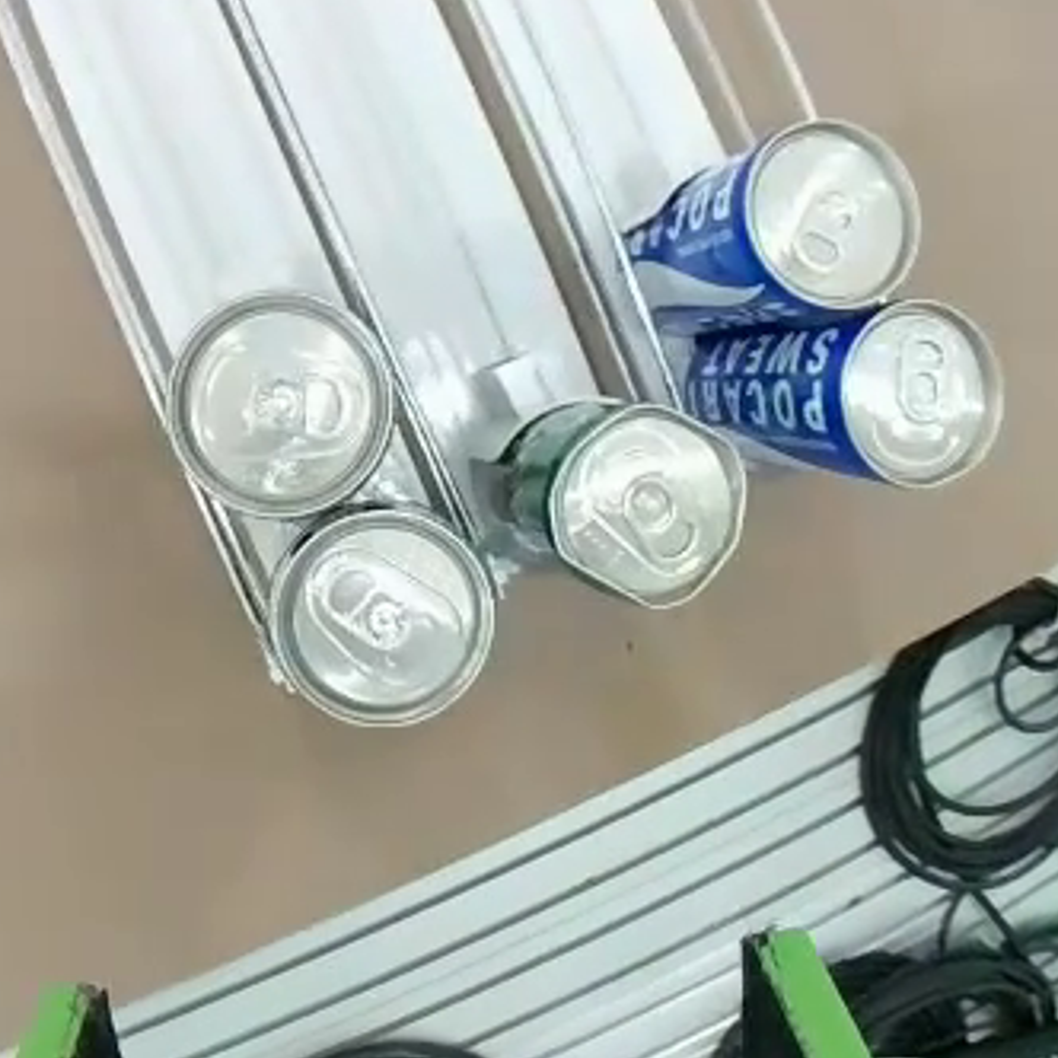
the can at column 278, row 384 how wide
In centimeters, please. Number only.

5.4

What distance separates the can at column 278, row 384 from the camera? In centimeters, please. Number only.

26.4

